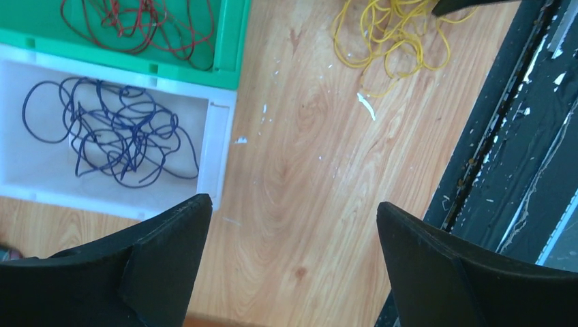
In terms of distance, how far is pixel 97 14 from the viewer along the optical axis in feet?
0.91

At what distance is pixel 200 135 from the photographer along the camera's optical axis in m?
0.31

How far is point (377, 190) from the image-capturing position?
33.2 centimetres

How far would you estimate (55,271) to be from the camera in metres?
0.05

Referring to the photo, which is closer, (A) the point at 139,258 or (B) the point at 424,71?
(A) the point at 139,258

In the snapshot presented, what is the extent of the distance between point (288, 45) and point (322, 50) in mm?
34

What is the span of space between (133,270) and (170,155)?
0.826 feet

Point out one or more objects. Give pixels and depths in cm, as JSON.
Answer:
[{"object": "white bin", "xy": [218, 136], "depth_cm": 27.4}, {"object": "green bin", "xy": [232, 41], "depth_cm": 25.4}]

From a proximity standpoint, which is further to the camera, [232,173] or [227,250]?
[227,250]

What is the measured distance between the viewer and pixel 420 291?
9.6cm

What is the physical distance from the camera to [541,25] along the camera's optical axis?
299 mm

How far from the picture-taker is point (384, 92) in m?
0.31

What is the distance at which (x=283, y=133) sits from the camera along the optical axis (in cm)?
31.4

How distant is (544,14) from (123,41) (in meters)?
0.42

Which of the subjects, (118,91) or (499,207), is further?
(499,207)

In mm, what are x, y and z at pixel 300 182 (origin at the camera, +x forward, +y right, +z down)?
(327, 7, 17)

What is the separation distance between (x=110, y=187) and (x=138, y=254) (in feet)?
0.75

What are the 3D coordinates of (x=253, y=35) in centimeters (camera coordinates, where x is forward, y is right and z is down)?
(28.9, -4.0, -13.0)
